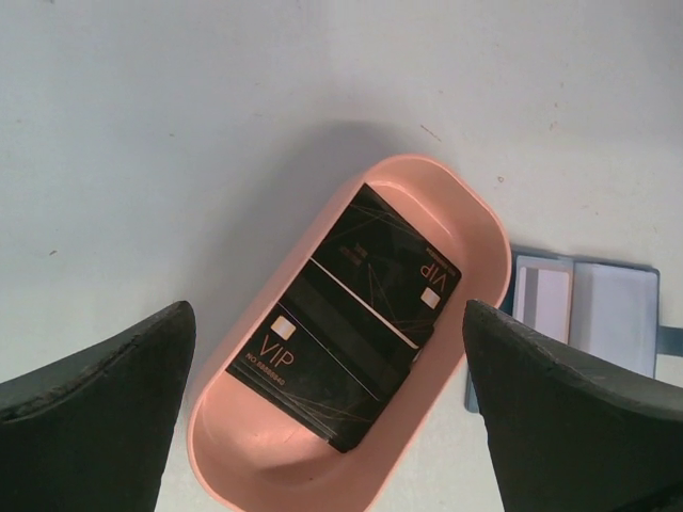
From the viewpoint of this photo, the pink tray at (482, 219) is 25.0 centimetres away.
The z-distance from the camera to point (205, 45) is 23.7 centimetres.
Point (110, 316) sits 21.9 centimetres from the camera.
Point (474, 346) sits 14.0 centimetres from the camera.
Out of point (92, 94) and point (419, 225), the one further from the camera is point (419, 225).
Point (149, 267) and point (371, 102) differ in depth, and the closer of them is point (149, 267).
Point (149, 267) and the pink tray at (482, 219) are 17.5 centimetres apart.
